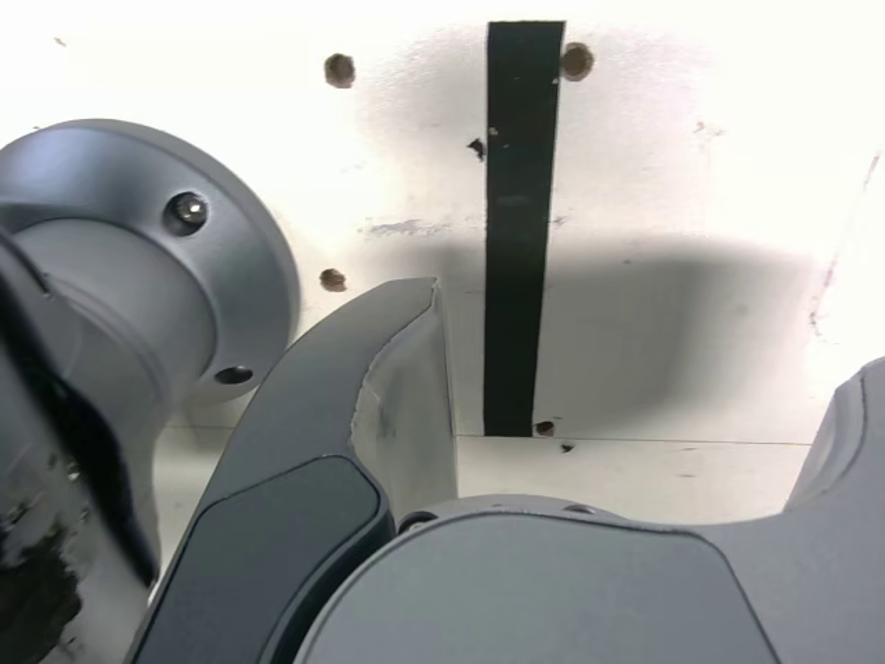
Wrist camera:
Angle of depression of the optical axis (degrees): 56°
